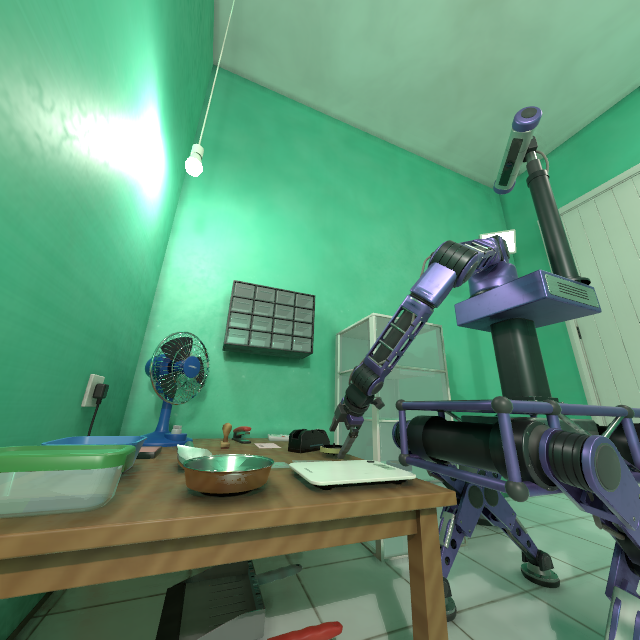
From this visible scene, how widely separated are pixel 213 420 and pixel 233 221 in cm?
103.4

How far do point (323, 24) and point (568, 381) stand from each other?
9.235 ft

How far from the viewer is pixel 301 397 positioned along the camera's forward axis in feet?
4.366

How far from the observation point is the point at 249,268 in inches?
56.14

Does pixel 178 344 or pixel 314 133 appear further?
pixel 314 133

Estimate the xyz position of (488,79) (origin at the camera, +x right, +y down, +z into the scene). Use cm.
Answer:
(112.7, -160.9, 177.5)

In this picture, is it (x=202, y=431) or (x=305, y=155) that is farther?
(x=305, y=155)

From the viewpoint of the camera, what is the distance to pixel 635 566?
0.475 m

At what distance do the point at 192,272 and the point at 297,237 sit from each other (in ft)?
2.066

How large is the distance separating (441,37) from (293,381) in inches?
86.16

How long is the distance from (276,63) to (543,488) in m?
2.438

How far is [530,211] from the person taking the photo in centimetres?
232.9

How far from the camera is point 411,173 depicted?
7.233 ft

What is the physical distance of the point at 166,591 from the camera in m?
0.705

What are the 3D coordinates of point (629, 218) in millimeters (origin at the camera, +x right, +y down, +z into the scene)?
(2022, -663, 1733)

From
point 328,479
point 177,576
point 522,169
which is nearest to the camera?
point 328,479

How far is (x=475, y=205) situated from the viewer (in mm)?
2426

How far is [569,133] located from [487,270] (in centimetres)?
231.7

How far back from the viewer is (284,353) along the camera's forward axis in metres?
1.269

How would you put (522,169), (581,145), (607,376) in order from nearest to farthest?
(607,376), (581,145), (522,169)

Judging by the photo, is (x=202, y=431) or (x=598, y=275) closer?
(x=202, y=431)

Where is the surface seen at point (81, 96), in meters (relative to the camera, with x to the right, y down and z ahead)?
(-0.445, -0.417, 0.495)

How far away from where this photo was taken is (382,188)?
2015mm
